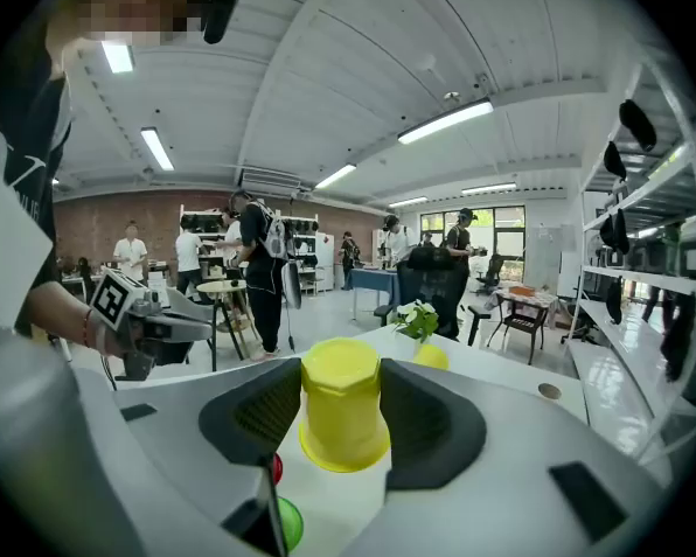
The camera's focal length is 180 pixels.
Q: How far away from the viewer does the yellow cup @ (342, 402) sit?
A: 0.08 m
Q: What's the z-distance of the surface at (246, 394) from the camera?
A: 0.06 m
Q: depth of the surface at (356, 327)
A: 2.45 m
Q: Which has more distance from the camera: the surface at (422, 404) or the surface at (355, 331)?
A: The surface at (355, 331)
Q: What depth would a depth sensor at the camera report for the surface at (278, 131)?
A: 2.06 m
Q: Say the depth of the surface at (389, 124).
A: 2.00 m
